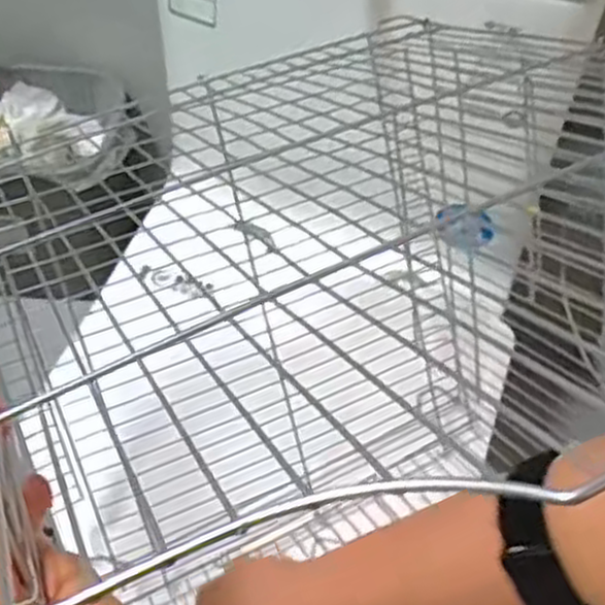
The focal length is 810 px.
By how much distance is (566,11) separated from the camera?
0.55m

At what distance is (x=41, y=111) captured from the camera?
111.4cm

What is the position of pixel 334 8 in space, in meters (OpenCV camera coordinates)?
(0.025, -0.228, 0.626)

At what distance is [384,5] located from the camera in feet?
1.99

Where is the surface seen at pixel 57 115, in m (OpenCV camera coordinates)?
(-0.334, -0.255, 1.119)

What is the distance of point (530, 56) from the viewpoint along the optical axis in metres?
0.53

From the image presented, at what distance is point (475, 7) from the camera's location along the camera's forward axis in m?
0.58

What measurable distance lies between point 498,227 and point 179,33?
329 millimetres

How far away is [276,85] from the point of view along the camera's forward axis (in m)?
0.61

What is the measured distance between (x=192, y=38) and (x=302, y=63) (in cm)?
12.9

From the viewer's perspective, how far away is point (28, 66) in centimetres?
112.7

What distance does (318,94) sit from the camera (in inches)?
23.97

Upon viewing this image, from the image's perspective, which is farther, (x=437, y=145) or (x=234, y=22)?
(x=234, y=22)

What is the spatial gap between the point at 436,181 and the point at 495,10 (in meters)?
0.13

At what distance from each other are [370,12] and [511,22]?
0.353 ft

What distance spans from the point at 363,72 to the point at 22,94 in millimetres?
698

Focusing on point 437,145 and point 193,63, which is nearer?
point 437,145

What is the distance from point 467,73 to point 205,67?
0.26m

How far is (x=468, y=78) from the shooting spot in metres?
0.55

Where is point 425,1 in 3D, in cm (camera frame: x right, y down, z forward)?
(9.1, -22.2, 59.4)
